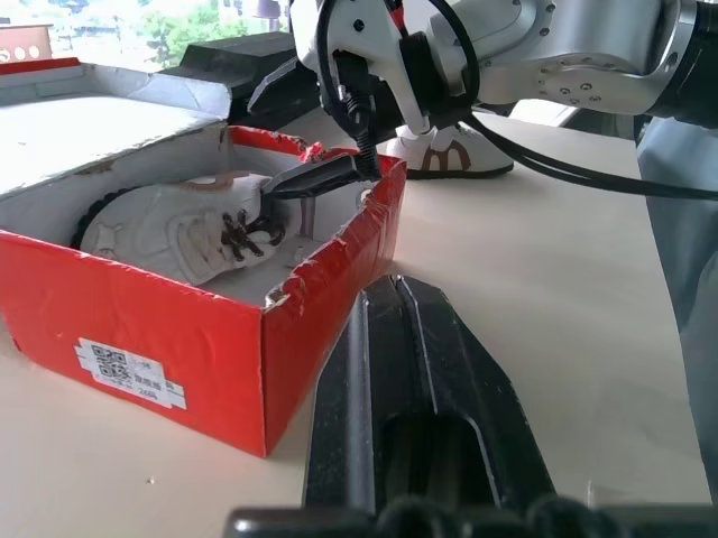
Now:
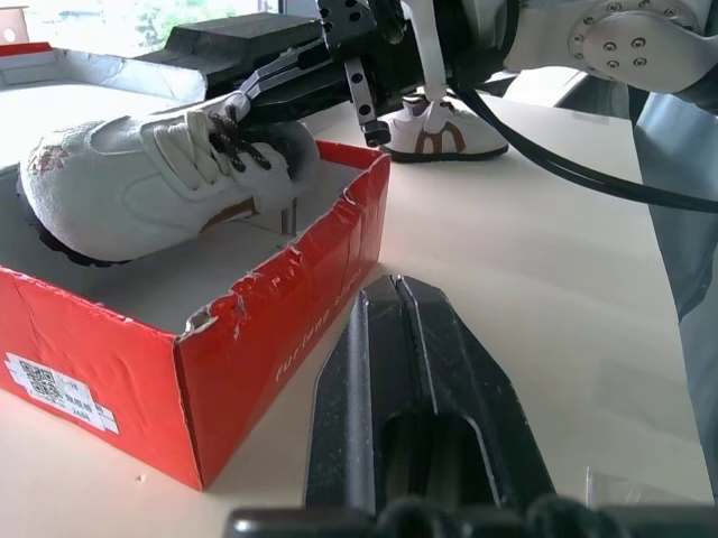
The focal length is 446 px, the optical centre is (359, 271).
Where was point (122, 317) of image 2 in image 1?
[211, 294]
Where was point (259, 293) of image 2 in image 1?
[315, 277]
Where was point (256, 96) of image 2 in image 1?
moved
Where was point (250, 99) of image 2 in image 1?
moved
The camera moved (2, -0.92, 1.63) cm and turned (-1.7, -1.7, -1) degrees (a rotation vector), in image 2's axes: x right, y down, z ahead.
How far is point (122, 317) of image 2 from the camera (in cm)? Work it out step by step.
Match in image 1: (211, 294)
Lens distortion: small
Corrected for the turn = (211, 294) rotated by (1.7, 1.7, 1) degrees = (225, 278)
Parallax in x = 225 - 122 = 103 px
Pixels from centre = 225 - 359 = -134 px
Depth = (focal length * move right - pixels from centre * move ahead) / parallax = (446 * 2 - (-134) * 1.63) / 103 = (892 - (-218.42)) / 103 = 1110.42 / 103 = 10.8 cm
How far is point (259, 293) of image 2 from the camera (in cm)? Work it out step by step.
Match in image 1: (315, 277)
Lens distortion: small
Corrected for the turn = (315, 277) rotated by (1.7, 1.7, 1) degrees = (328, 263)
Parallax in x = 328 - 259 = 69 px
Pixels from centre = 328 - 359 = -31 px
Depth = (focal length * move right - pixels from centre * move ahead) / parallax = (446 * 2 - (-31) * 1.63) / 69 = (892 - (-50.53)) / 69 = 942.53 / 69 = 13.7 cm
